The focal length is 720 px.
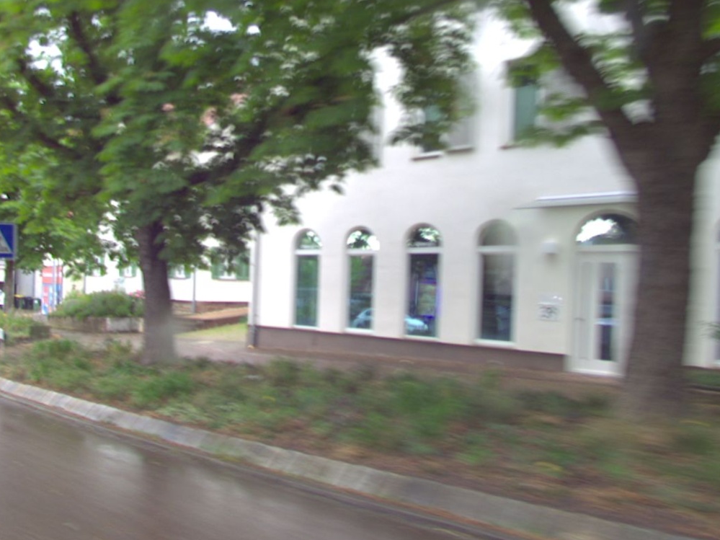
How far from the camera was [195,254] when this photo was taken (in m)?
12.6

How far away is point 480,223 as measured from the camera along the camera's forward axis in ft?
49.2

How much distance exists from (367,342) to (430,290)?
1.94m

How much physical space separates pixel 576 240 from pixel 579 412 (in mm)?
7753

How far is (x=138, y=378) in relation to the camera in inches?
390

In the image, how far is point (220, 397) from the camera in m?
8.23

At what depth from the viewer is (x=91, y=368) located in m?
11.3

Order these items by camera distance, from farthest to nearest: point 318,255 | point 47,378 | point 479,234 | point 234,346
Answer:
point 234,346, point 318,255, point 479,234, point 47,378

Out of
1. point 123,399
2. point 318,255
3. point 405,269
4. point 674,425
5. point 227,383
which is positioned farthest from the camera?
point 318,255

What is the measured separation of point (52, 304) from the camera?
3635cm

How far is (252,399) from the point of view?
854 centimetres

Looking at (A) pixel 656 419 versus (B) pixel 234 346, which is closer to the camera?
(A) pixel 656 419

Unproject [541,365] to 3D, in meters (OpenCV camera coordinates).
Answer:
(3.31, 1.75, 14.03)

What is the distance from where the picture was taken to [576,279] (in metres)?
13.8

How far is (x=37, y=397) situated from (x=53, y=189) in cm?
585

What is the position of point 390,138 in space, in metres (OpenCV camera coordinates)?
(0.38, -1.72, 9.95)

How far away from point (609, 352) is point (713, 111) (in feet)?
24.3

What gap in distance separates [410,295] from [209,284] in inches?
558

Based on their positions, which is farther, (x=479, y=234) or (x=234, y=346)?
(x=234, y=346)

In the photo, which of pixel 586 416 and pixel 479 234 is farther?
pixel 479 234

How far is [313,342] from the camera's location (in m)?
17.6

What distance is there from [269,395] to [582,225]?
7825 mm

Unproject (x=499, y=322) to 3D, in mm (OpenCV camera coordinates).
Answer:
(2684, 1024, 14752)
